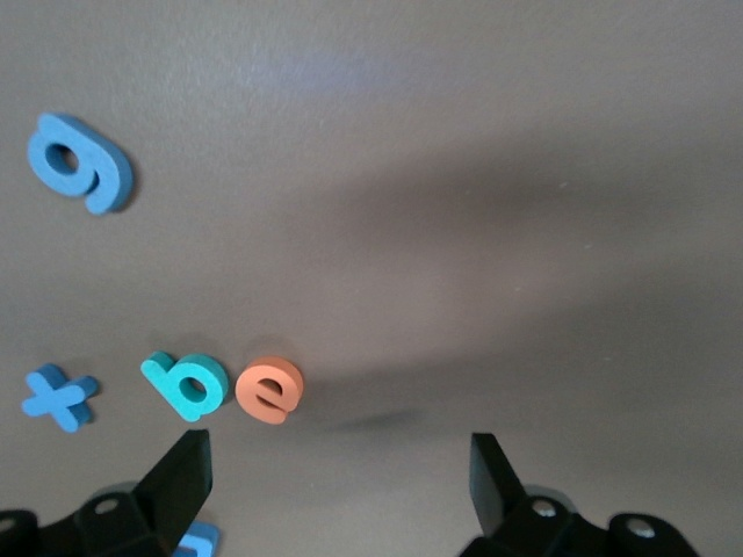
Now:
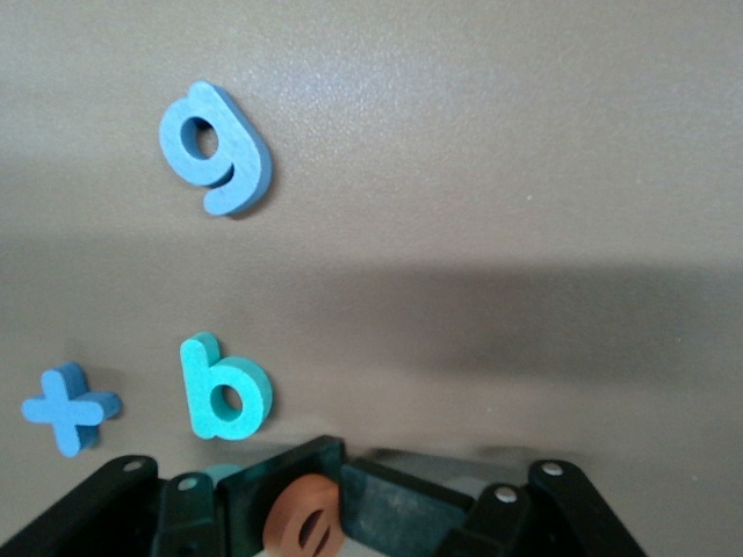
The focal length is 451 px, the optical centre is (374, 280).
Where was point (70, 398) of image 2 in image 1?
[54, 389]
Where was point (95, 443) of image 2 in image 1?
[90, 417]
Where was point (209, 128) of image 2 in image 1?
[66, 148]
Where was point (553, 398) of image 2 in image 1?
[399, 267]
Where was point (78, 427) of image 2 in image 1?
[69, 408]
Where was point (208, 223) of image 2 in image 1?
[101, 222]
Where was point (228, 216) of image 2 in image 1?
[112, 211]
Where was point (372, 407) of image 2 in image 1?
[275, 319]
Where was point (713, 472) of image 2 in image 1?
[529, 282]
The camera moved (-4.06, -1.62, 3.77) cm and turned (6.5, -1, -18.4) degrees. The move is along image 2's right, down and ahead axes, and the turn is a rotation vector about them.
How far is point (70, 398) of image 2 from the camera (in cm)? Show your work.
Match in image 1: (54, 389)
Lens distortion: small
With the camera's turn undone = (54, 389) rotated by (-6.5, 1, 18.4) degrees = (33, 334)
Disparity in y = 334 - 398 = -64 px
Pixels from centre = 334 - 280 = 54 px
Depth = (focal length * move down - pixels from centre * move ahead) / disparity = (451 * (-1.62) - 54 * 3.77) / (-64) = (-730.62 - 203.58) / (-64) = -934.2 / (-64) = 14.6 cm
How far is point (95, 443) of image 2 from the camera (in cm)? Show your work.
Match in image 1: (90, 417)
Lens distortion: small
With the camera's turn undone = (90, 417) rotated by (-6.5, 1, 18.4) degrees = (55, 373)
Disparity in y = 373 - 443 = -70 px
Pixels from centre = 373 - 280 = 93 px
Depth = (focal length * move down - pixels from centre * move ahead) / disparity = (451 * (-1.62) - 93 * 3.77) / (-70) = (-730.62 - 350.61) / (-70) = -1081.23 / (-70) = 15.4 cm
